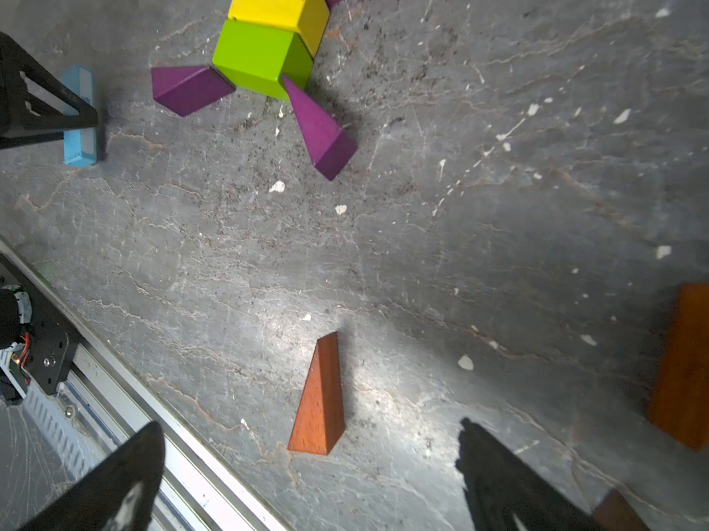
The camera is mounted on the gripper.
Question: The orange wedge at pixel (322, 394): still ahead of the fingertips after they advance 80 mm in the direction they face?
Answer: no

Question: Is the gripper's aim off the orange wedge at pixel (322, 394) by no more than 19 mm?
Answer: no

